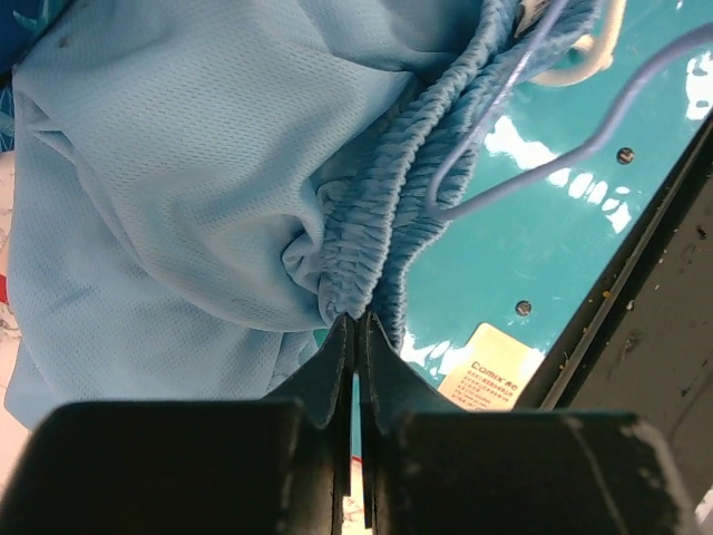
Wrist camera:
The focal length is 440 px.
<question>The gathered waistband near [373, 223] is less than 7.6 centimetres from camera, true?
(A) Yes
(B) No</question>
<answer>(B)</answer>
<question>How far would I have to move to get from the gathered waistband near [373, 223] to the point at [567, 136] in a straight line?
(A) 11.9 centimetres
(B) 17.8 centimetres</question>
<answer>(A)</answer>
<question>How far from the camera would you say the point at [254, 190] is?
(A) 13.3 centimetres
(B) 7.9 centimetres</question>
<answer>(A)</answer>
